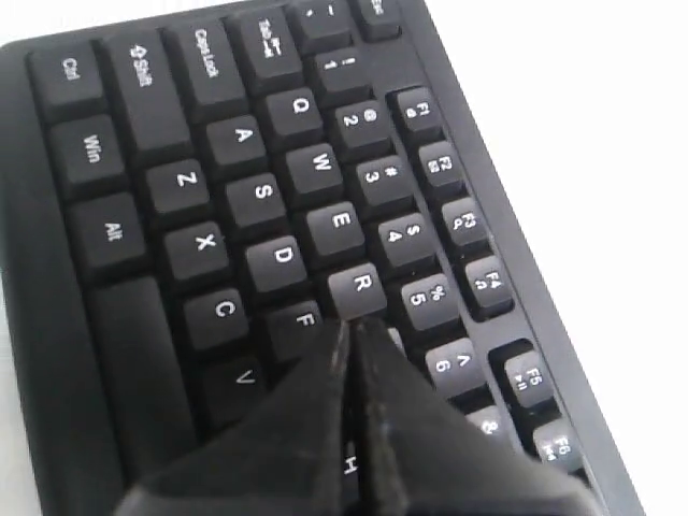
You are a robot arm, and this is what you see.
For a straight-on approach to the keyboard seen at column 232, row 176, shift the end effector 1.3 inches to the left and 1.4 inches up.
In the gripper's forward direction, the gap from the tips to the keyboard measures 1.8 inches.
